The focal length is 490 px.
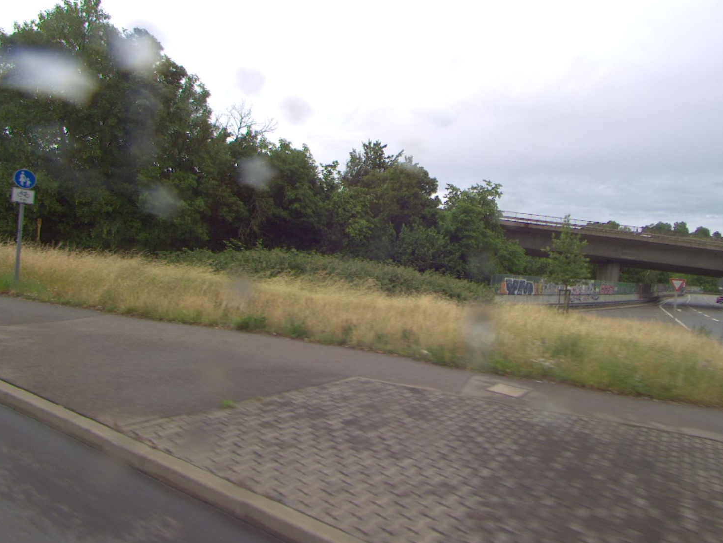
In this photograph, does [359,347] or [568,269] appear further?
[568,269]

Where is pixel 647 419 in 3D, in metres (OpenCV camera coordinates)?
(4.03, 2.00, 6.54)

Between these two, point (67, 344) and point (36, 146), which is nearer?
point (67, 344)

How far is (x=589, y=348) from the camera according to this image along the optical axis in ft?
32.3

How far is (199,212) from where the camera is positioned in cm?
2700

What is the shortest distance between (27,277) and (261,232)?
698 inches

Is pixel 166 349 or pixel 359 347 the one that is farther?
pixel 359 347

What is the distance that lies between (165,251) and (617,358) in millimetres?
20781

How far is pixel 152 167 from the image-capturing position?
24220 millimetres

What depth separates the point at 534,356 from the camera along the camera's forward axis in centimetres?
933

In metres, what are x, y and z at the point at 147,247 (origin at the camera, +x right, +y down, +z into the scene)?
(-10.61, -1.15, 25.03)

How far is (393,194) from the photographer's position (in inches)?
1336

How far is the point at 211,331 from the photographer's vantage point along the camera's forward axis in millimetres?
9312

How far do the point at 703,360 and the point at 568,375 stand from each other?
3.01 metres

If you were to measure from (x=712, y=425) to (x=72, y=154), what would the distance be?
26519mm

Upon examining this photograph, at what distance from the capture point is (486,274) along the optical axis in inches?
1404

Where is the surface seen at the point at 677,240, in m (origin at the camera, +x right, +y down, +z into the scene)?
(43.02, -4.02, 63.76)

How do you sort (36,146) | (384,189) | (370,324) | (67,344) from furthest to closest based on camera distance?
(384,189) > (36,146) > (370,324) > (67,344)

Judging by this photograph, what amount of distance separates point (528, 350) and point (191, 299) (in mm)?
7348

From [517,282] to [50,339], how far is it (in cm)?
3579

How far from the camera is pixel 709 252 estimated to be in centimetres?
6669

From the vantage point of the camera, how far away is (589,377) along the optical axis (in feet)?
28.3

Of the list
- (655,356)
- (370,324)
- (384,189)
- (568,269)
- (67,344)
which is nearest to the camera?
(67,344)
